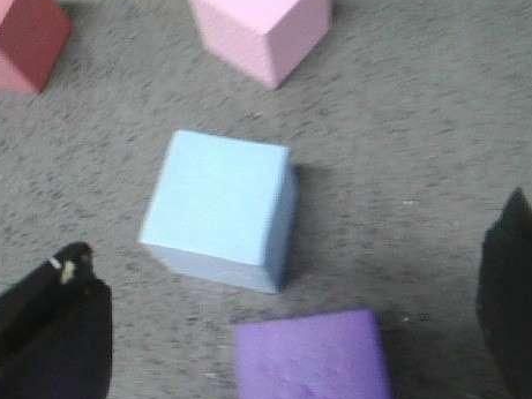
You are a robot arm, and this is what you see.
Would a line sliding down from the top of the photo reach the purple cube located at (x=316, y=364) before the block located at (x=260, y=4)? No
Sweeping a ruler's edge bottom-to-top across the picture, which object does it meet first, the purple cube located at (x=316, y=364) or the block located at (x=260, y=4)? The purple cube
